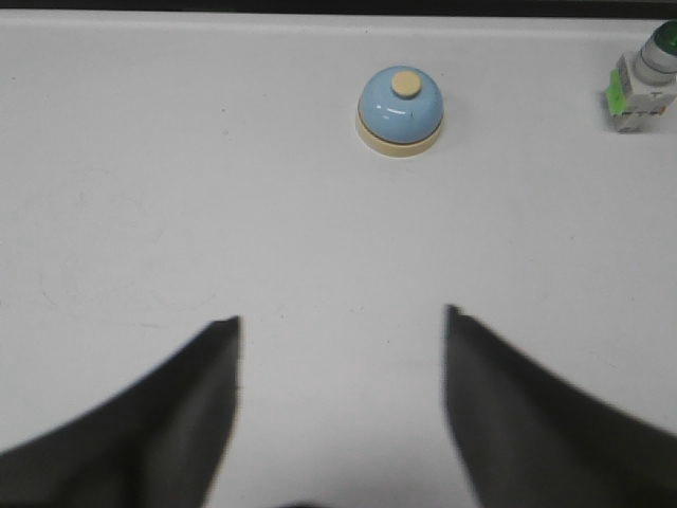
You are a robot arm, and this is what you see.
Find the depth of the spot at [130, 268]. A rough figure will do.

about 34cm

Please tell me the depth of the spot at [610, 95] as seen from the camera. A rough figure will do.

about 38cm

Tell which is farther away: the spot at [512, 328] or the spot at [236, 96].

the spot at [236, 96]

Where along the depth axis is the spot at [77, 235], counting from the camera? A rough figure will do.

about 34cm

